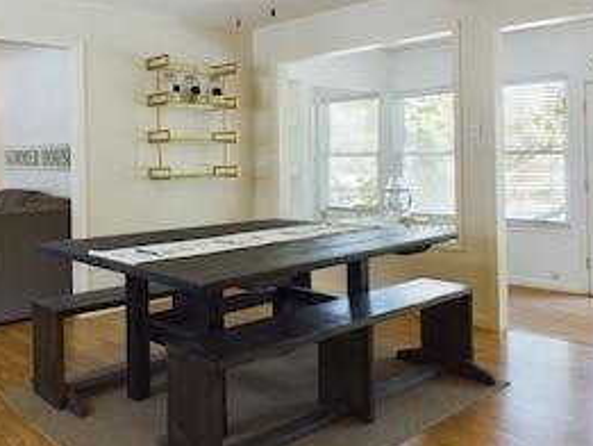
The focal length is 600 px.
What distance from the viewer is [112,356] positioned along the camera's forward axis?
3.62 meters

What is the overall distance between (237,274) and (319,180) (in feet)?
15.7

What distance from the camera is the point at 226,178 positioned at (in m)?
5.54

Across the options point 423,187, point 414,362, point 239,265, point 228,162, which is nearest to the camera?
point 239,265

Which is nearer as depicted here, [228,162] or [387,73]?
[228,162]

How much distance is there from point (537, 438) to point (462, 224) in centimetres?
186

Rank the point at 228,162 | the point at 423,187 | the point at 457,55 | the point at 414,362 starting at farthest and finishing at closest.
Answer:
the point at 423,187, the point at 228,162, the point at 457,55, the point at 414,362

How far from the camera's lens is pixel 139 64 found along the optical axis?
15.5ft

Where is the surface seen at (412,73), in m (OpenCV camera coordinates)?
(1.16, -1.60, 6.65)

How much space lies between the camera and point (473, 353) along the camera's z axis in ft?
12.5

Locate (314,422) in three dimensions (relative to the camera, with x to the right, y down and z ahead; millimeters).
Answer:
(46, 862, 2850)

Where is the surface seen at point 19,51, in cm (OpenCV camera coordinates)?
(-294, -182, 584)

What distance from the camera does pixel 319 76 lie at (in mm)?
6418

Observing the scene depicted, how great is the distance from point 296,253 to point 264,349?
1.84 ft

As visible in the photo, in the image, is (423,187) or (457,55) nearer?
(457,55)

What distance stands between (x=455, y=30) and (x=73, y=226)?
3.11m

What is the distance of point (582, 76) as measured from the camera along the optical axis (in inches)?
227

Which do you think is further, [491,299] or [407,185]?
[407,185]

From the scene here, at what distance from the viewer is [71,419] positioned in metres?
2.72

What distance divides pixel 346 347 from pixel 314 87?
4238 mm

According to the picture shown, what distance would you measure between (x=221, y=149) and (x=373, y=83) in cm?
213

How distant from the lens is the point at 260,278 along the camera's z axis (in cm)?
243

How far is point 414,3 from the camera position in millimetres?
4604
